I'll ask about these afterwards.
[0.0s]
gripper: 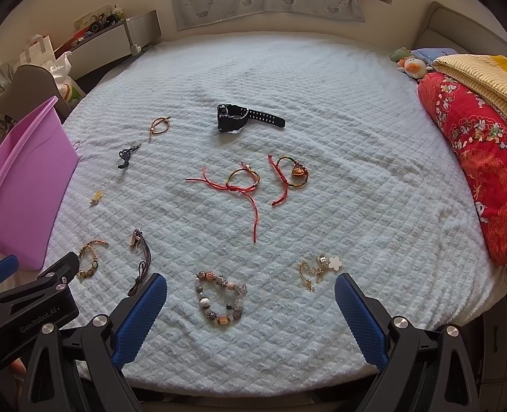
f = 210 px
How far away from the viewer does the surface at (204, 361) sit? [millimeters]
196
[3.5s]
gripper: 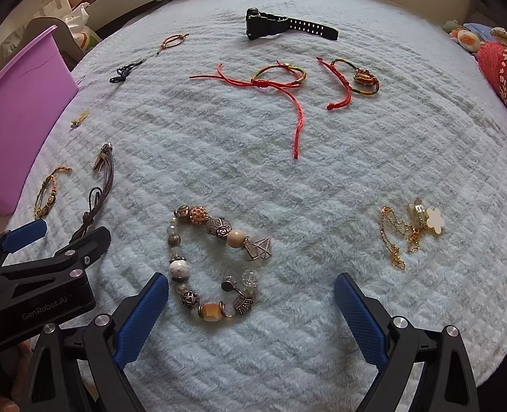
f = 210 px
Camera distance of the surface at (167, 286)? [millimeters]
110
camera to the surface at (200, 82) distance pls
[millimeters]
190
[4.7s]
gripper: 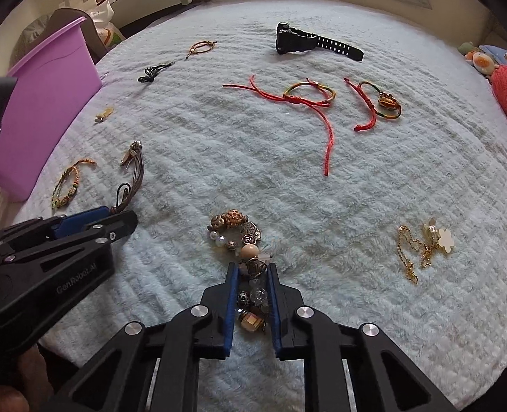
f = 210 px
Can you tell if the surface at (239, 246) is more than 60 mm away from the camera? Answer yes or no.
yes
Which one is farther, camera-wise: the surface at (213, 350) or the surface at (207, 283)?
surface at (207, 283)
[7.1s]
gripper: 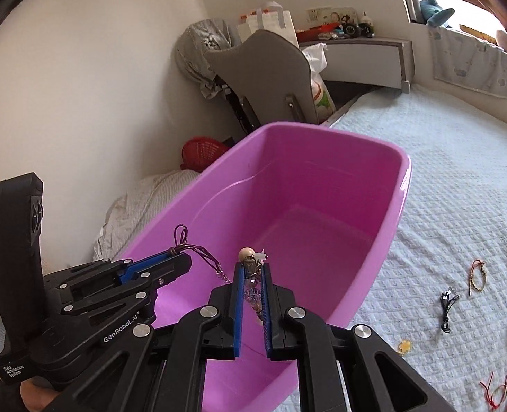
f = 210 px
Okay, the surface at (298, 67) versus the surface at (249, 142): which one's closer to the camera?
surface at (249, 142)
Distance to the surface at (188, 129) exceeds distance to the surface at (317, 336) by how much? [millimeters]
1088
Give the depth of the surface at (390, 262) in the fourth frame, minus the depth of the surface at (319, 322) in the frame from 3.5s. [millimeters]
206
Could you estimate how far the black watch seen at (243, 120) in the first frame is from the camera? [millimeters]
384
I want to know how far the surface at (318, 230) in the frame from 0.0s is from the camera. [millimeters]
284
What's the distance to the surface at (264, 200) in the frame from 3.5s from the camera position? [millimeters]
128
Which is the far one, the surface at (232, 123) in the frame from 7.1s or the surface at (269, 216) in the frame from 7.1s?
surface at (232, 123) in the frame from 7.1s
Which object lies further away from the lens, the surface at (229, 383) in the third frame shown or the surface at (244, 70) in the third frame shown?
surface at (244, 70) in the third frame shown
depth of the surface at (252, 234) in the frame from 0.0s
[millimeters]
281
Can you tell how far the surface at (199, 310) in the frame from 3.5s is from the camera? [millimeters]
102
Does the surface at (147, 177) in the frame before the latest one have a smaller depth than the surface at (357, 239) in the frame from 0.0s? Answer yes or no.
yes
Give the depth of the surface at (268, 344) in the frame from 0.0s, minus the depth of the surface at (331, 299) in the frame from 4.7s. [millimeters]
100
